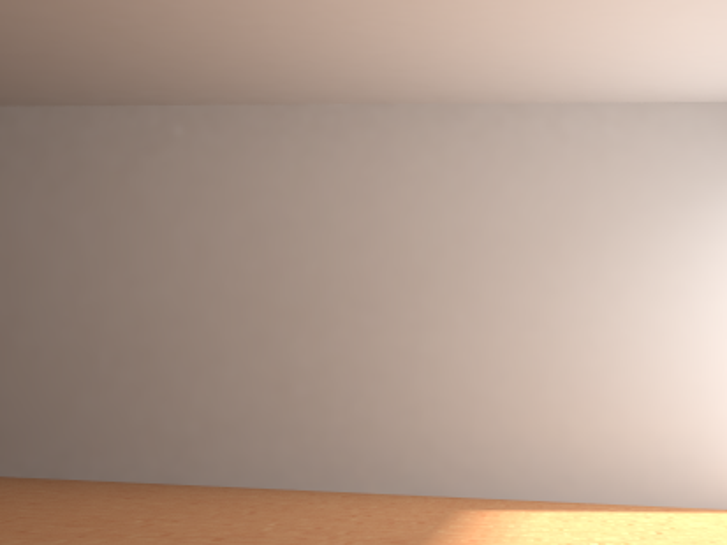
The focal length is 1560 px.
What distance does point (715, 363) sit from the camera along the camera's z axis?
15.6 m

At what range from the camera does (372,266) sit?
16125mm

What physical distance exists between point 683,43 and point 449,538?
5.50 meters

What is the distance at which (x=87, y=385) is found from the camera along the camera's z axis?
53.6 ft

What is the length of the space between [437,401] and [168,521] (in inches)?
228

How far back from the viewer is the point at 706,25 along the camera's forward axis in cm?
1297

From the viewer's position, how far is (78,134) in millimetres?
16627

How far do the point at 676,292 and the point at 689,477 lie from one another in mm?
1819

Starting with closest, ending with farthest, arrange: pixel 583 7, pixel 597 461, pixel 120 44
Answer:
pixel 583 7
pixel 120 44
pixel 597 461

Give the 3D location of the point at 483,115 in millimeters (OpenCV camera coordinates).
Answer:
(1195, -1582, 16145)

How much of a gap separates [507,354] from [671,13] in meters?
4.42

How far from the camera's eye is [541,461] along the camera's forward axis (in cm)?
1573

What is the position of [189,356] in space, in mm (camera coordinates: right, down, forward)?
(-1823, 874, 16250)

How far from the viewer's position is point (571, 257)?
15898 mm

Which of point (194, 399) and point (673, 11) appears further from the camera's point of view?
point (194, 399)

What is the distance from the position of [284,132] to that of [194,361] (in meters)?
2.56

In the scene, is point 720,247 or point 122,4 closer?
point 122,4

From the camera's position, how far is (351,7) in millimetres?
12570

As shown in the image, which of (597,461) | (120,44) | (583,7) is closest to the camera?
(583,7)

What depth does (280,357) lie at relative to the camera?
16141 millimetres

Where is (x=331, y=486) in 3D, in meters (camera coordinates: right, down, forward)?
(-0.32, 2.19, 15.94)

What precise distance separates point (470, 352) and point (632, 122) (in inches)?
110

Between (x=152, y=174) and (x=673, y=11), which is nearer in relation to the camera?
(x=673, y=11)
